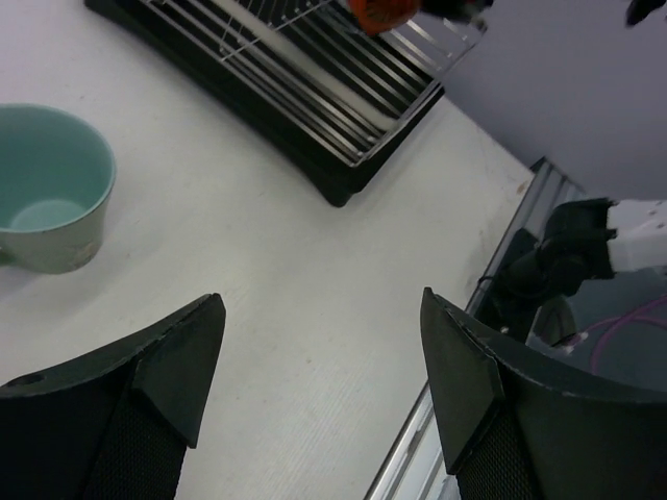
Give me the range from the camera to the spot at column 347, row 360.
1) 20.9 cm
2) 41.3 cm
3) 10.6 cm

2) 41.3 cm

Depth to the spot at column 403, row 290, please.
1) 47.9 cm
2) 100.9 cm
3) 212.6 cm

1) 47.9 cm

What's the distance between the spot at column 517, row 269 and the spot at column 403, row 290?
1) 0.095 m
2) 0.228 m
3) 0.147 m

3) 0.147 m

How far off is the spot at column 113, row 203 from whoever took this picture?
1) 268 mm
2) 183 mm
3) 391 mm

3) 391 mm

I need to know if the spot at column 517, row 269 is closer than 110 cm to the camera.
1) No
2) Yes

2) Yes

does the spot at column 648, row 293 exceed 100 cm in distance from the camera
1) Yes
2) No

2) No

